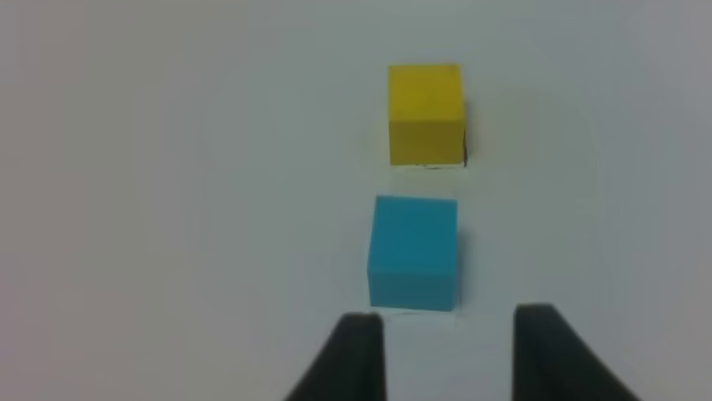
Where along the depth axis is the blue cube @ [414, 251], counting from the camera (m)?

0.367 meters

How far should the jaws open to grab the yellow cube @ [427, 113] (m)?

0.040 meters

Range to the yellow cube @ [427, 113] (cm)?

41.8 centimeters

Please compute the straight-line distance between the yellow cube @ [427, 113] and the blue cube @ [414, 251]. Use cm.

8.4 centimeters

